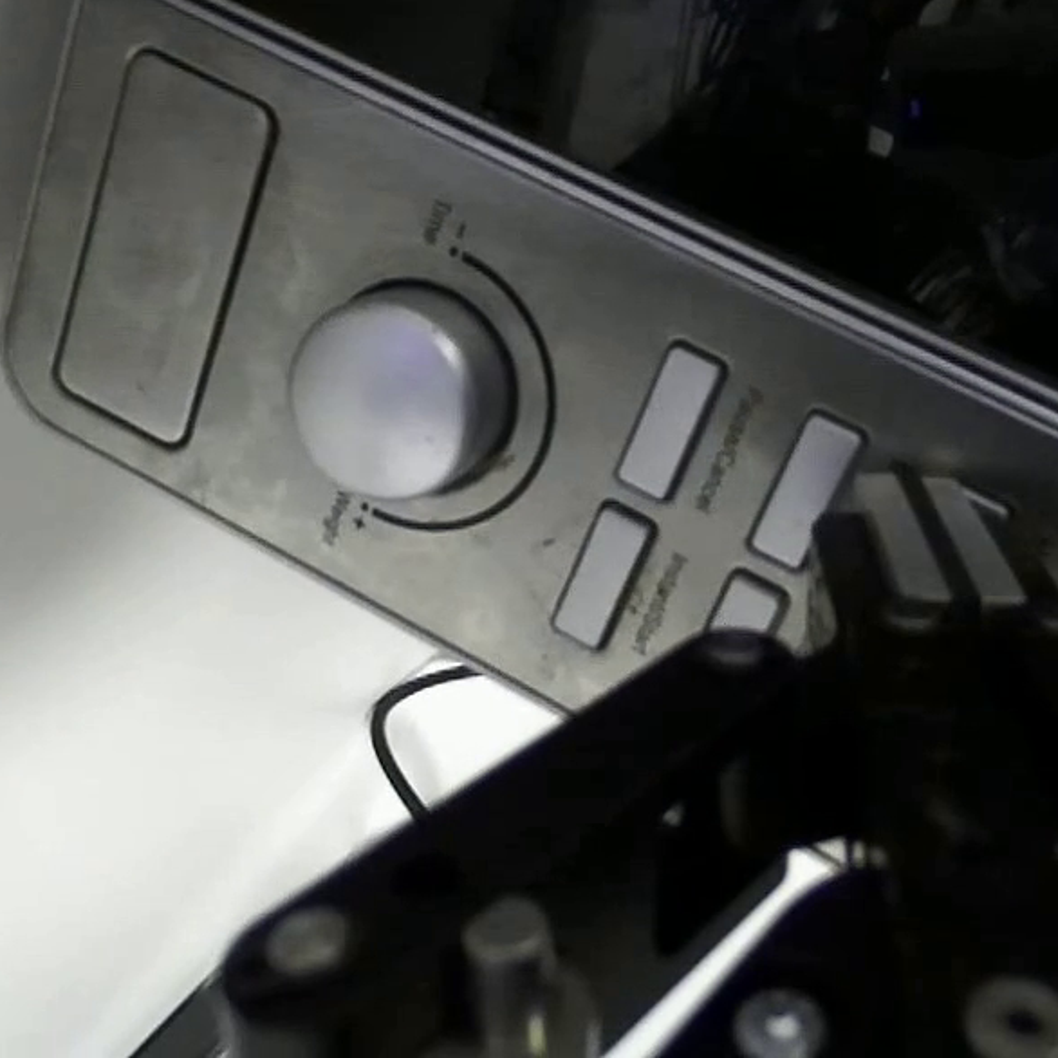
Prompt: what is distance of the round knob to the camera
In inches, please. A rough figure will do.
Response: 7 inches

